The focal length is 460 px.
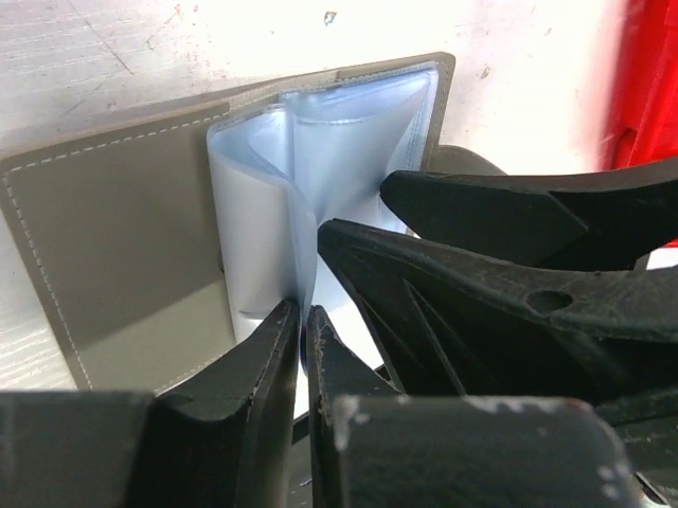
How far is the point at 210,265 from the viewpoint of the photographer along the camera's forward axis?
0.526 feet

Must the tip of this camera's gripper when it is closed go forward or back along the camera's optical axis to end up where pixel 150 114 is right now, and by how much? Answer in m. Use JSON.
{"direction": "back", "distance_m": 0.031}

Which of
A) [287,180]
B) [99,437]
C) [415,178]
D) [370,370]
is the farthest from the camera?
[415,178]

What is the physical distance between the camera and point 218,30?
0.117m

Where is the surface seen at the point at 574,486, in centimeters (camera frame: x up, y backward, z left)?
(-1.5, -2.9, -1.5)

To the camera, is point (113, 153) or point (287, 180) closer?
point (113, 153)

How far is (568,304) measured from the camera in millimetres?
105

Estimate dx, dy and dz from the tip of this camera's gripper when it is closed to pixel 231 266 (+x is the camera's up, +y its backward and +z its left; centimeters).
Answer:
(1.5, -0.7, 2.5)

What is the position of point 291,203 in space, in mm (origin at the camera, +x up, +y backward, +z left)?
(16, -148, 15)

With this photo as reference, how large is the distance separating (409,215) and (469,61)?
0.069m

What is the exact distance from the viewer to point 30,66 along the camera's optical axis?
9.5cm

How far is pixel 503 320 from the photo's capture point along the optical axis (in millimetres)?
117

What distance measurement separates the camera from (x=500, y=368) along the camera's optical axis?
0.413 ft

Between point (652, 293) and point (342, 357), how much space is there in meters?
0.064

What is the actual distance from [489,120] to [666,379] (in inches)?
6.37

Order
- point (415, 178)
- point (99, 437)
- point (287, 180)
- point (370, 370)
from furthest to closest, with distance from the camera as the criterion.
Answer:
point (415, 178) → point (287, 180) → point (370, 370) → point (99, 437)

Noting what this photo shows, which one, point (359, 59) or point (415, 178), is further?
point (415, 178)

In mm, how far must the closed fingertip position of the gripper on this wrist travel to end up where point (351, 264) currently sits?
22

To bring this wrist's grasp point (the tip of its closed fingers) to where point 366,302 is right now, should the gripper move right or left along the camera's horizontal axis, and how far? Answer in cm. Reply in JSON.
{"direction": "right", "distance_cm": 2.1}

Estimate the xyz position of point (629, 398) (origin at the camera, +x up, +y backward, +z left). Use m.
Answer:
(-0.031, -0.099, -0.062)

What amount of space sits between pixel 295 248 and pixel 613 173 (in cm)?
10.6

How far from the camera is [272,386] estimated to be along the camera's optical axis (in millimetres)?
96

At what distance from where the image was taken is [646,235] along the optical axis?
0.461ft

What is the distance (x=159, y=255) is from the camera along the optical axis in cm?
14.4

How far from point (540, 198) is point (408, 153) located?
2.28 inches

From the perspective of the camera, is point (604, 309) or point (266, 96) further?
point (266, 96)

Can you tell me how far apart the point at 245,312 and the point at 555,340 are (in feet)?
0.340
